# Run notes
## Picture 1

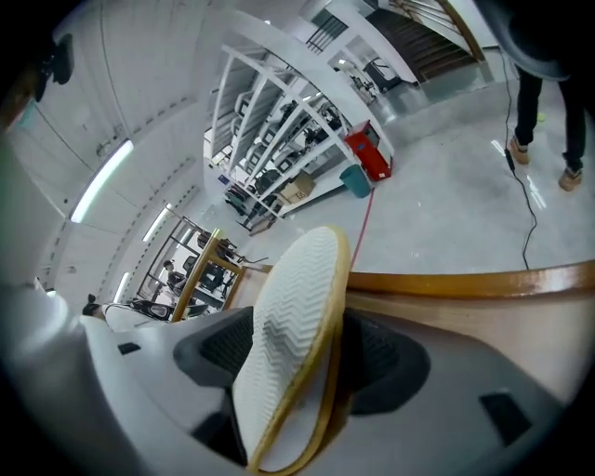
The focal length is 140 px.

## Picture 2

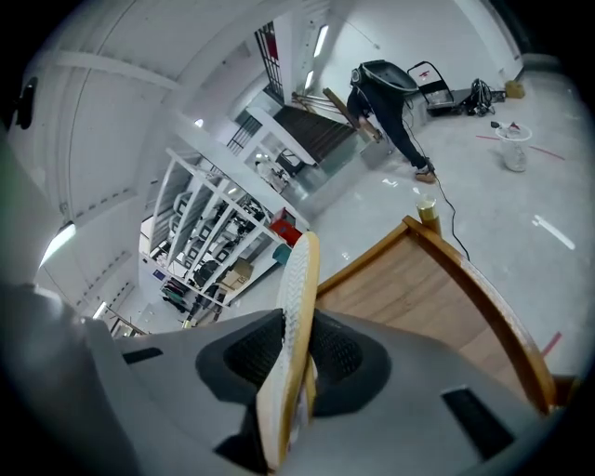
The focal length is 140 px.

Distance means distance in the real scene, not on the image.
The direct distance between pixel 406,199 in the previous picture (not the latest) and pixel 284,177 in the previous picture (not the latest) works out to 1.47 m.
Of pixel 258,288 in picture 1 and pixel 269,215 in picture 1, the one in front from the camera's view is pixel 258,288 in picture 1.
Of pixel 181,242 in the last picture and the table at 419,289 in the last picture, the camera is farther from pixel 181,242 in the last picture.
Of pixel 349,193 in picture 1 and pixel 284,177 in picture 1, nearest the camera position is pixel 349,193 in picture 1.
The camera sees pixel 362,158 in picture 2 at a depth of 1.65 m.
